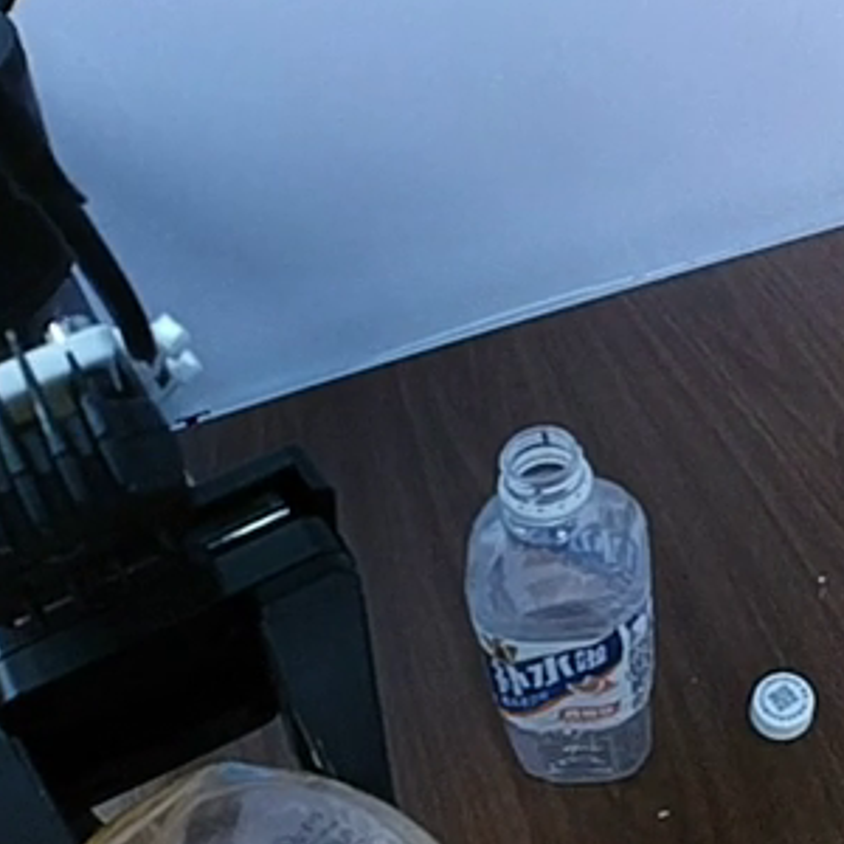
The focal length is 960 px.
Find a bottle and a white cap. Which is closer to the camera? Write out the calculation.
Bottle: at (558, 550), depth: about 30.9 cm
White cap: at (783, 704), depth: about 39.7 cm
Compare the depths: 30.9 < 39.7
Closer: bottle
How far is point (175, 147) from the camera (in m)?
0.584
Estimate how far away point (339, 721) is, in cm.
16.7
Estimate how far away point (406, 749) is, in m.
0.452
